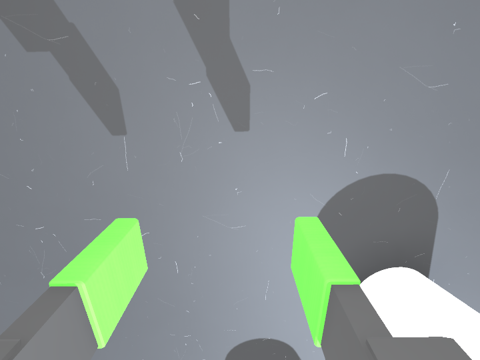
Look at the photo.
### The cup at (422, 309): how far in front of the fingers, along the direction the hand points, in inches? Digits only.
0.9

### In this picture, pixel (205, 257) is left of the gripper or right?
left

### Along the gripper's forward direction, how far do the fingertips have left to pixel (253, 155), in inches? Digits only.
2.3

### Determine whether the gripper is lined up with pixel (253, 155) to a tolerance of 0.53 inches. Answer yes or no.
No.

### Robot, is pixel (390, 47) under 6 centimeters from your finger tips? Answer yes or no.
No.

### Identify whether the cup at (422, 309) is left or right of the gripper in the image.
right

